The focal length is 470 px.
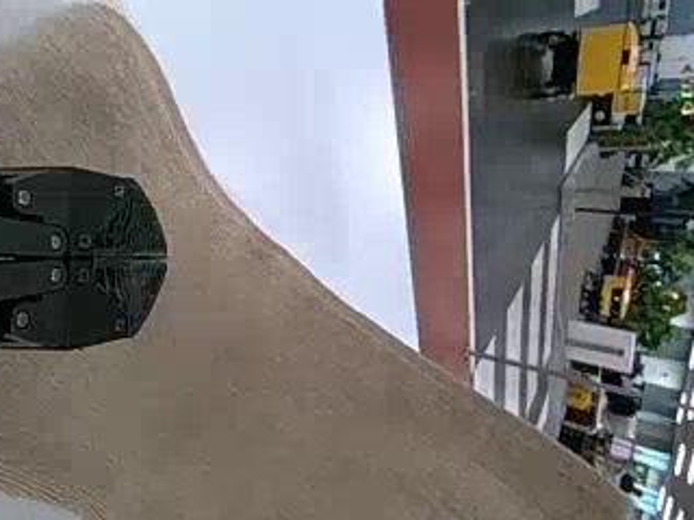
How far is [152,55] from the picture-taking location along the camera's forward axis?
24.8 centimetres

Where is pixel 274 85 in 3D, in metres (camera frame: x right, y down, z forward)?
(-0.051, -0.123, 0.327)

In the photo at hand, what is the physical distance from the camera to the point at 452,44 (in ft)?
8.956

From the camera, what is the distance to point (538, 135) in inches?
186.44

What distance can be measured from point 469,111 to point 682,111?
6665 millimetres

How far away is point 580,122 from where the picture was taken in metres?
6.794

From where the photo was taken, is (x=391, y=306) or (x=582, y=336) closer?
(x=391, y=306)

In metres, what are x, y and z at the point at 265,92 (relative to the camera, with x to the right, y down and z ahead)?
(-0.056, -0.116, 0.321)

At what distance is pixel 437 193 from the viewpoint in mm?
2819

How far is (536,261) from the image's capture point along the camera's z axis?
208.03 inches

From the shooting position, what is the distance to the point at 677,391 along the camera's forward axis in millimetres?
10314

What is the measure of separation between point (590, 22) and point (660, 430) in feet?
25.893

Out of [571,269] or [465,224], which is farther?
[571,269]

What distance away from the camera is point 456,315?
3354 millimetres

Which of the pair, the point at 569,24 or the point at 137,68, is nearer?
the point at 137,68

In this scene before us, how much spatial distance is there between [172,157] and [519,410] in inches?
230.89

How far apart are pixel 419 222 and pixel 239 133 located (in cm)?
243.4

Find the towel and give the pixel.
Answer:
[243,358]
